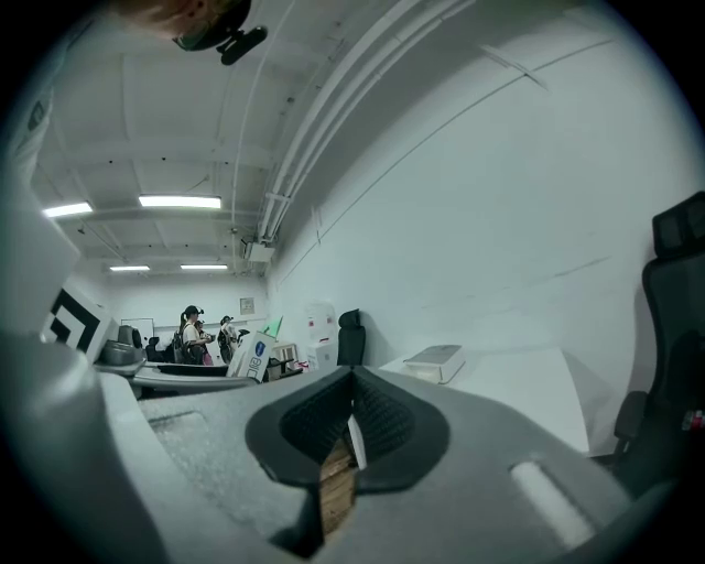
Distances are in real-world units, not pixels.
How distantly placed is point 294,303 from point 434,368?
282.8cm

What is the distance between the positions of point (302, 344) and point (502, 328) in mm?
2858

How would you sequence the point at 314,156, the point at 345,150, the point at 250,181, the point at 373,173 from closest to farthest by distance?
the point at 373,173 < the point at 314,156 < the point at 345,150 < the point at 250,181

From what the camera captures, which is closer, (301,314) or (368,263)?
(368,263)

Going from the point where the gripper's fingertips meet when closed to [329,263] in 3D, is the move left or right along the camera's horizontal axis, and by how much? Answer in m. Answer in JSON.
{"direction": "left", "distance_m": 0.276}

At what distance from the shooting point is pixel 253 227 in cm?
352.6

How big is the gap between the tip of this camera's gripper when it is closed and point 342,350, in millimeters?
1512

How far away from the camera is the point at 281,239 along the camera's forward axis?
3.76 m

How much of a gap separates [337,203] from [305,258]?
1.09 meters

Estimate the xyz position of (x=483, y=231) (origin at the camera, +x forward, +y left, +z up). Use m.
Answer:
(0.711, -0.665, 0.263)

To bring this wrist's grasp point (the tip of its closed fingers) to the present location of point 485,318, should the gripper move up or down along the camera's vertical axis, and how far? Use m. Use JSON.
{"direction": "down", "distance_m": 0.130}

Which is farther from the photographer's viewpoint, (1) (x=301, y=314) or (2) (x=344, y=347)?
(1) (x=301, y=314)

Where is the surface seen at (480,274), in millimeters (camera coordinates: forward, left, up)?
(733, -651, 42)

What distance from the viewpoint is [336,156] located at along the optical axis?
1.82m

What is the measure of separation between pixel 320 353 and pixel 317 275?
3.299ft

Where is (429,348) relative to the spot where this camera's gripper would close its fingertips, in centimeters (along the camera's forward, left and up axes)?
(71.9, -41.5, -30.4)

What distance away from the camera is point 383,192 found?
1244 millimetres

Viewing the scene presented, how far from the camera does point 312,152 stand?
1.48 metres

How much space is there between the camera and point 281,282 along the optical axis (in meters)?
3.81

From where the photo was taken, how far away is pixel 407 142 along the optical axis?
1.03m

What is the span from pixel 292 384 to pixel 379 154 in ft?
5.59

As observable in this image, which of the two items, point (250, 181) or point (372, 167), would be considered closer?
point (372, 167)

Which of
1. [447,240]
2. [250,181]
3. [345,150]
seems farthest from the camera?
[250,181]

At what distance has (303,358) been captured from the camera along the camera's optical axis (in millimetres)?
2785

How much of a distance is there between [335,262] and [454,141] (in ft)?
4.98

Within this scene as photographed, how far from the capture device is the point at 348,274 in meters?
1.65

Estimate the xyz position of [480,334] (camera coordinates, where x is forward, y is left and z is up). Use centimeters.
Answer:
(72.3, -66.1, -26.8)
